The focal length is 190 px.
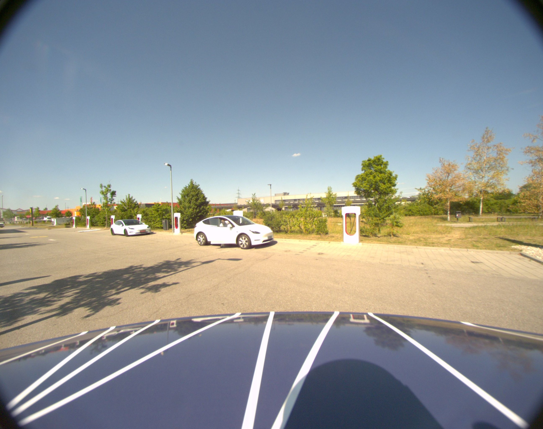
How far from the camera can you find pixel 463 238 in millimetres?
9763

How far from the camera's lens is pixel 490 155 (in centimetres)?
1912

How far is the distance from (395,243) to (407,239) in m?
1.41

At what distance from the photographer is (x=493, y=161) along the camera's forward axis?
62.5ft

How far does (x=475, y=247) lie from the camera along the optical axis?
316 inches

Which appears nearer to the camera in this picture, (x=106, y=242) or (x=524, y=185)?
(x=106, y=242)

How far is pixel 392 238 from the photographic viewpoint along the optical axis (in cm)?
1030

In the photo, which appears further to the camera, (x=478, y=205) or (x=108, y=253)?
(x=478, y=205)

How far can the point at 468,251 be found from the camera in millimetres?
7336

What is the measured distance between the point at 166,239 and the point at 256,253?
9.24 meters

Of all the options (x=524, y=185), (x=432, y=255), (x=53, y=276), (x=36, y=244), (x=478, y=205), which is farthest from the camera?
(x=478, y=205)

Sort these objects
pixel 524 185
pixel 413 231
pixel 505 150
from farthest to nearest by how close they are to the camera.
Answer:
1. pixel 505 150
2. pixel 524 185
3. pixel 413 231

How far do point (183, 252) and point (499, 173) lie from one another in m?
29.8

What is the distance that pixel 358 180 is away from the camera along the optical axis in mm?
13745

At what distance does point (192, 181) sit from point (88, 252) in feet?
51.7

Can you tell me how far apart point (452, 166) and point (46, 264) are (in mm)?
29037

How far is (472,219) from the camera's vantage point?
19.8 metres

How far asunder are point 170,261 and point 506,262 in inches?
449

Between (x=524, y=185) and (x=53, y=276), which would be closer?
(x=53, y=276)

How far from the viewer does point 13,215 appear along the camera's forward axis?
60.5 meters

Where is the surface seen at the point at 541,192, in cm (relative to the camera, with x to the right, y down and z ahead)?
(2283, -205, 1618)

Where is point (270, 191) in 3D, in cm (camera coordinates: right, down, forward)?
(-24, -323, 2482)

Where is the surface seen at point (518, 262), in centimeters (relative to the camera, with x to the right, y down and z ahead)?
(763, 144, 592)
